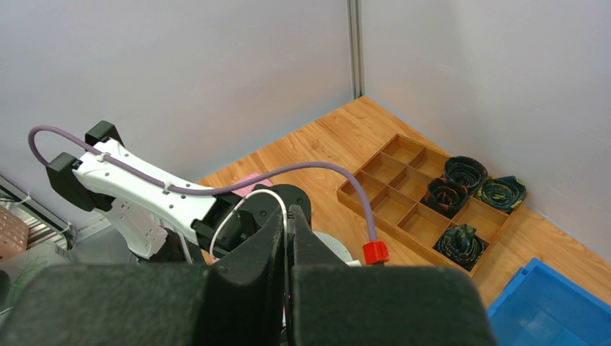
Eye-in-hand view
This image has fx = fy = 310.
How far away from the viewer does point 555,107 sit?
Roughly 55.5 centimeters.
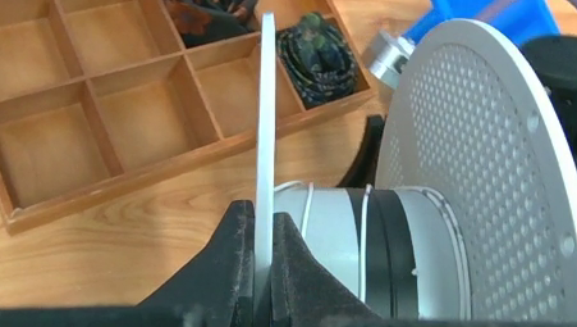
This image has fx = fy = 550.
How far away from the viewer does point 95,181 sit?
Roughly 44.2 centimeters.
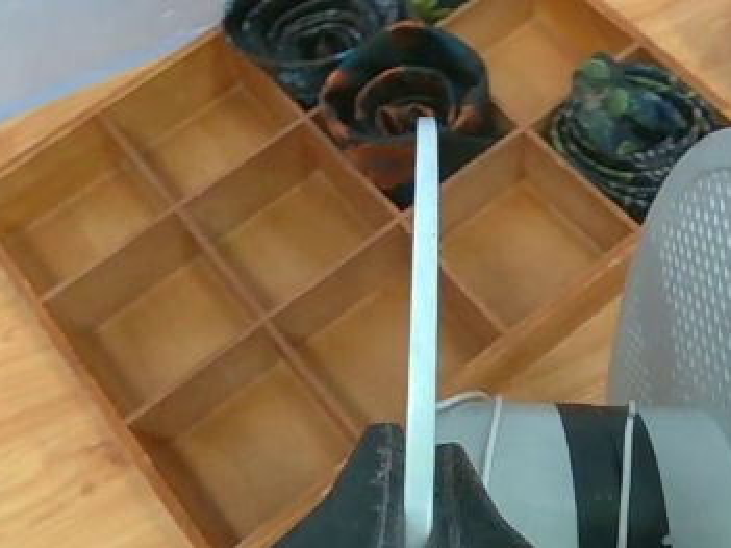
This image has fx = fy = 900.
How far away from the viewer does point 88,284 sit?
Roughly 47.8 centimeters.
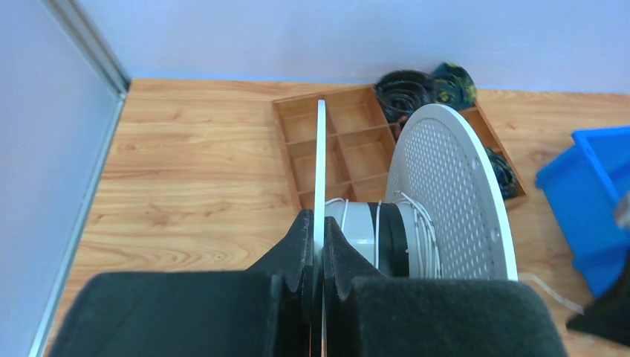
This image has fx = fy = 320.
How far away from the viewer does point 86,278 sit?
Roughly 43.7 centimeters.
